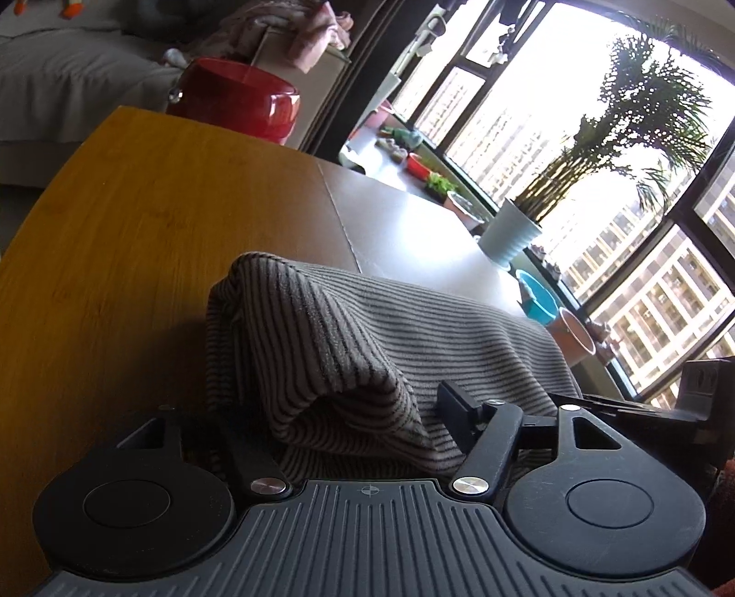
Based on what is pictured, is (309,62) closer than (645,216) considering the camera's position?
Yes

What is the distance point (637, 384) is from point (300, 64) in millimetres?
2311

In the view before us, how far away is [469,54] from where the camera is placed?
2.581 m

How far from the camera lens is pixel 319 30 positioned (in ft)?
2.130

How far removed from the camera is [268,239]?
0.918ft

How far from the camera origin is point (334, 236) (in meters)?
0.339

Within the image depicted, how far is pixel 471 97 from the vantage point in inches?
106.25

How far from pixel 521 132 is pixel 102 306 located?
304.1 centimetres

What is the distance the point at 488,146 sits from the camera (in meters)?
2.692

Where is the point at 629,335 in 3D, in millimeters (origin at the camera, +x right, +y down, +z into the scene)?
(1607, 189, 1670)

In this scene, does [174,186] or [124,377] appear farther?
[174,186]

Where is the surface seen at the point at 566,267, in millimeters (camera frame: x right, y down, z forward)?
(1329, -248, 2036)

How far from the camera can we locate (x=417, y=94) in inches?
124.00

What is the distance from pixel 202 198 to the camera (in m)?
0.270

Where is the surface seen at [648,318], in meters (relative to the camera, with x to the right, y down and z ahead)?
(1.693, 0.083, 1.570)

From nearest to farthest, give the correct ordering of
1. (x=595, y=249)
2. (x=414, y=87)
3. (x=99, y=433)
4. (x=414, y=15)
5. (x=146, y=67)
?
(x=99, y=433), (x=146, y=67), (x=414, y=15), (x=595, y=249), (x=414, y=87)

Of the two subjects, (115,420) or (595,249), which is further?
(595,249)

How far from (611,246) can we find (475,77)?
6.686 feet

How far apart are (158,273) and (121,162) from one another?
15.8cm

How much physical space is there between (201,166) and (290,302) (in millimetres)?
277

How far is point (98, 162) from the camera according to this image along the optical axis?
224 millimetres

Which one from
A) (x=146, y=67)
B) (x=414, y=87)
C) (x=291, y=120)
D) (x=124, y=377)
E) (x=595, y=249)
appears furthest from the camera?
(x=414, y=87)

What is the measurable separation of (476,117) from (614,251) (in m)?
1.787
